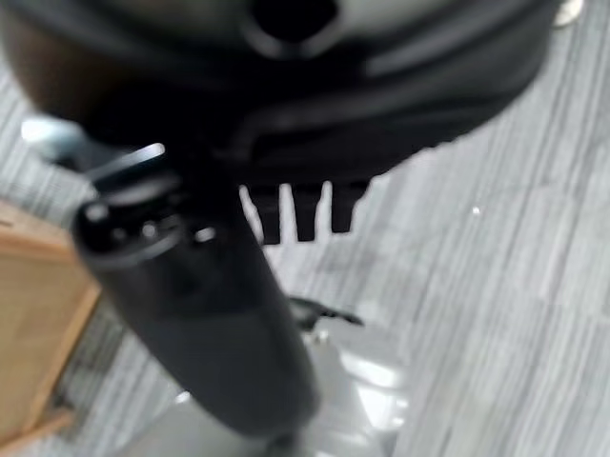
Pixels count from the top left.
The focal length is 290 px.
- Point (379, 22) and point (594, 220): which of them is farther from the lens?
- Point (594, 220) lies farther out.
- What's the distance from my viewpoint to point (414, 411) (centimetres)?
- About 64.6 cm.
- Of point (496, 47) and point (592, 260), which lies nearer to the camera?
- I'd say point (496, 47).
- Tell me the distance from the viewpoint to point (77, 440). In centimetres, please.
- Roughly 62.1 cm from the viewpoint.
